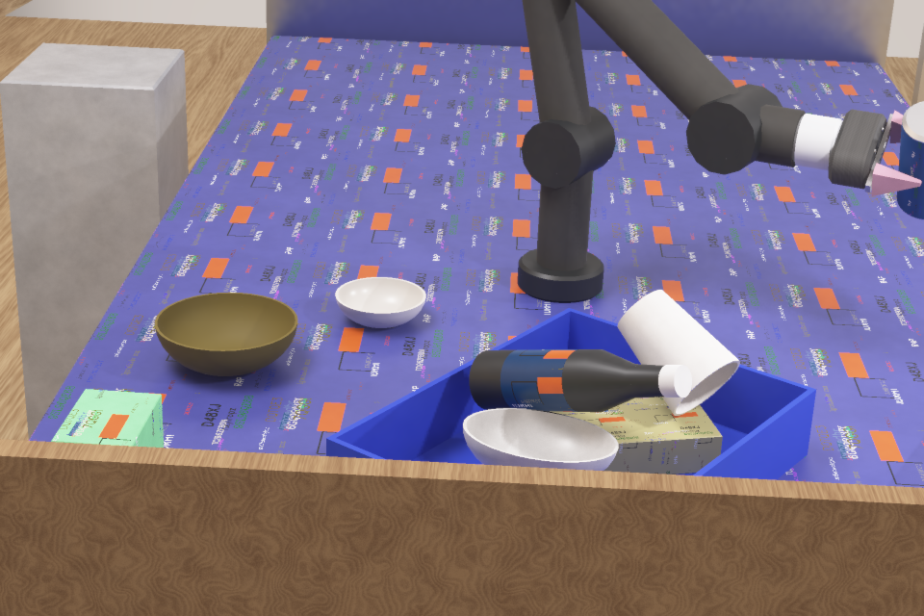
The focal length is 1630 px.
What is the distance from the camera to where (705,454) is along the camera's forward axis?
63.40 inches

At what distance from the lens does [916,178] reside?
5.625 feet

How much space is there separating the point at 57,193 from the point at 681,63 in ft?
4.080

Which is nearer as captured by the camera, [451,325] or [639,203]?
[451,325]

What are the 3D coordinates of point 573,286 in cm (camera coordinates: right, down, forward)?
(13.6, -2.6, 198.7)

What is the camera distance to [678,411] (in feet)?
5.361

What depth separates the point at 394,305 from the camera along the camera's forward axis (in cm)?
195.8

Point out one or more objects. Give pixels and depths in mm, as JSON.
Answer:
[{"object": "bowl", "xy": [226, 331], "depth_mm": 1858}]

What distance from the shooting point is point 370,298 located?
1962 millimetres

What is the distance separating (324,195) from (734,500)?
56.72 inches

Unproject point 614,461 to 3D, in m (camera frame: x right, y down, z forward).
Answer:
(0.149, 0.150, 1.592)

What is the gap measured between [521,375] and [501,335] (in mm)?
335

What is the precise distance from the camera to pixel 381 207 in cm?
228.3

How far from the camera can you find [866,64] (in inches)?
121.16

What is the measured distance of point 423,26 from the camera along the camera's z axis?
310.2 centimetres

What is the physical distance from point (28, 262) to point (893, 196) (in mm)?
1392

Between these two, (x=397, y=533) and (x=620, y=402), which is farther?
(x=620, y=402)

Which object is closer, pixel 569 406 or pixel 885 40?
pixel 569 406
